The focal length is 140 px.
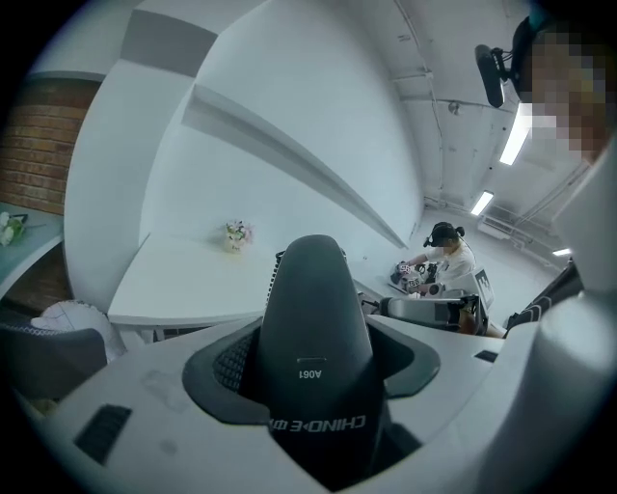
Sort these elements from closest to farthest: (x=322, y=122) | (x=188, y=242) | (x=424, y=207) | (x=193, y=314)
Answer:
(x=193, y=314), (x=188, y=242), (x=322, y=122), (x=424, y=207)

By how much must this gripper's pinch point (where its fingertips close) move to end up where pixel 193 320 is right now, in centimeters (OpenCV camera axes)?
(-30.1, 13.6, 17.8)

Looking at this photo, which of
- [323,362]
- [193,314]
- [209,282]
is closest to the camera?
[323,362]

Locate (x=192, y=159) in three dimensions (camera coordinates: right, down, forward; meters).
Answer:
(-0.568, -0.422, 0.534)

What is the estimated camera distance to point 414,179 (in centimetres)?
229.7

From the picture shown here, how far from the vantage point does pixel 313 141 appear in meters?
0.763

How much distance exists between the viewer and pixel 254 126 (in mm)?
639

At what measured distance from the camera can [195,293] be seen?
365 mm

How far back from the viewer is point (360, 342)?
7.3 centimetres

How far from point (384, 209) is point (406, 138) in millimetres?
1161

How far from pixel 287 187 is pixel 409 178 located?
7.597 feet

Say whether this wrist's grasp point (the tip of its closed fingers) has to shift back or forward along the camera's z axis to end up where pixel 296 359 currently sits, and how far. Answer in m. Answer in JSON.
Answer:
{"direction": "back", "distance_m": 0.043}

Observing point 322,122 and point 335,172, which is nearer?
point 322,122

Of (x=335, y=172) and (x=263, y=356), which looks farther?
(x=335, y=172)

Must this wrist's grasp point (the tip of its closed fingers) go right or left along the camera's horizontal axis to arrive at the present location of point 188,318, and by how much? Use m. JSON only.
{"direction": "left", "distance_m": 0.309}

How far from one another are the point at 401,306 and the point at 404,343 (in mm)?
94

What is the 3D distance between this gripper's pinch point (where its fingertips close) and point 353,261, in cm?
203.8

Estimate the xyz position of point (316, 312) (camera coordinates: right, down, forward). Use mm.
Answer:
(5, 41, 87)

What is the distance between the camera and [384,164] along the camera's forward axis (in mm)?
1389

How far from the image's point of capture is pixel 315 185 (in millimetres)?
1104

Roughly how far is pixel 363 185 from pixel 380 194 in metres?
0.426

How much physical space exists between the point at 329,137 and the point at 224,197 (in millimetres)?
754

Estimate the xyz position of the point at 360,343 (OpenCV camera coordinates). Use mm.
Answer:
(29, 56, 72)

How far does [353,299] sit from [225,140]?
0.896m

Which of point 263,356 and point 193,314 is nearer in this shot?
point 263,356

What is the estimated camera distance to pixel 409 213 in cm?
272.1

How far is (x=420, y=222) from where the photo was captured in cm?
395.8
